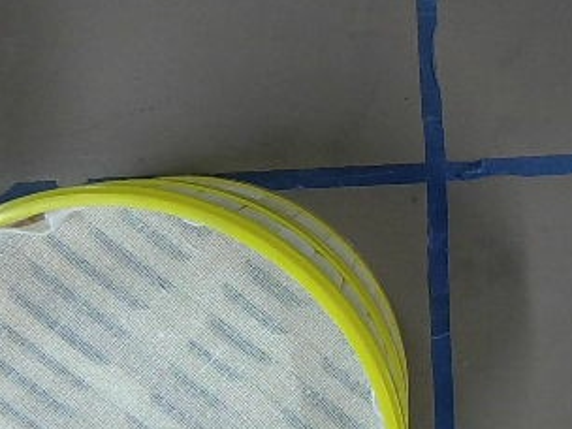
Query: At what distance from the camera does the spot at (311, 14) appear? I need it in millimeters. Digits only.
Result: 430
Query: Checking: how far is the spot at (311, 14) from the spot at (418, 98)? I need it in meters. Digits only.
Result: 0.066
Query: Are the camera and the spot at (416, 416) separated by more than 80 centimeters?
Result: No
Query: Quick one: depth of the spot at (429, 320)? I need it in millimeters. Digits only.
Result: 437
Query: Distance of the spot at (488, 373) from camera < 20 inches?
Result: Yes
